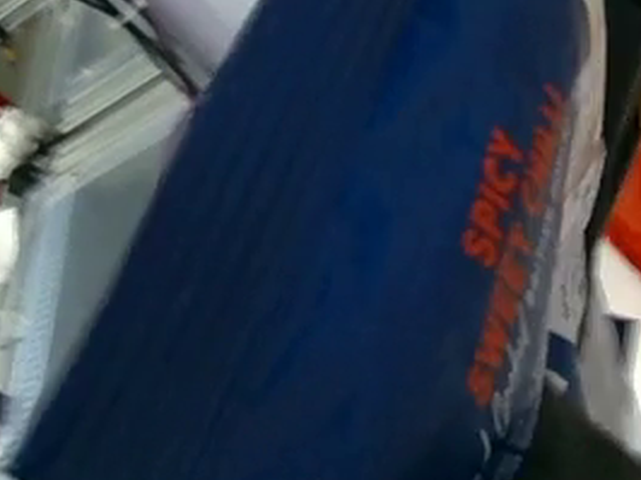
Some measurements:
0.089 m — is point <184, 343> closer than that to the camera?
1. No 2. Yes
2.
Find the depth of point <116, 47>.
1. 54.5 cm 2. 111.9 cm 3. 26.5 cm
2.
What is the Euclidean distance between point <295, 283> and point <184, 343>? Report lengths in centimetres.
0.9 cm
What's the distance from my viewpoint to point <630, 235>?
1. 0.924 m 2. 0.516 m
2.
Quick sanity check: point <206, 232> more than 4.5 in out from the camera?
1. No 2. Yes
1.
